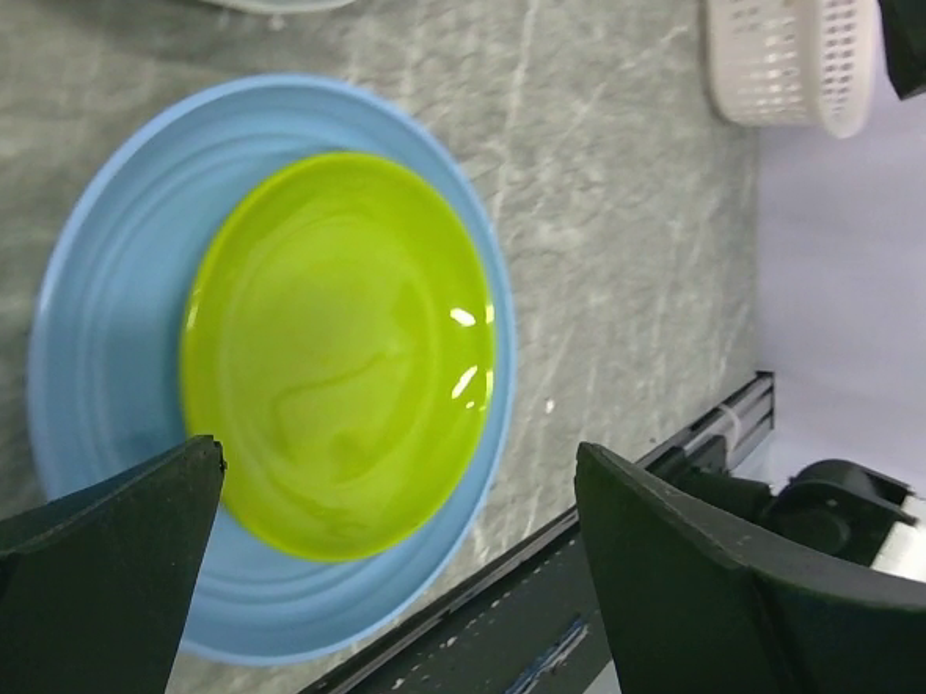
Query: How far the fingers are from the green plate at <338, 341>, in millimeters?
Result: 95 mm.
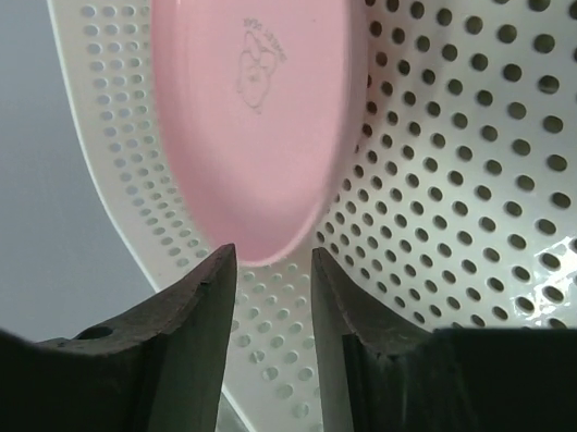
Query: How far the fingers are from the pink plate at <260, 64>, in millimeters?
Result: 132 mm.
